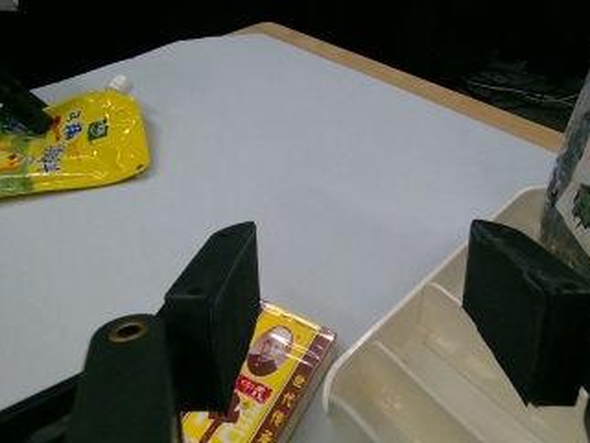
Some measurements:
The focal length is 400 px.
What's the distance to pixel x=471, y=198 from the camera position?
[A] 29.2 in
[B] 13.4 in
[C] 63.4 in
B
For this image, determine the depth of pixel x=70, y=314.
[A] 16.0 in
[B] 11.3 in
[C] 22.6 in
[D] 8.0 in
B
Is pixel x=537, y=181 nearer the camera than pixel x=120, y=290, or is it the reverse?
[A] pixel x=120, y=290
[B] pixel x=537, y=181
A
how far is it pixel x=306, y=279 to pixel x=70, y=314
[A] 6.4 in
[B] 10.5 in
A
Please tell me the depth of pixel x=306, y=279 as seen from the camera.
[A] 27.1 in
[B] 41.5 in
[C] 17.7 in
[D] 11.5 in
D
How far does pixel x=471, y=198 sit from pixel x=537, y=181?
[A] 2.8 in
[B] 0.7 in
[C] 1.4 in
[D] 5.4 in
A
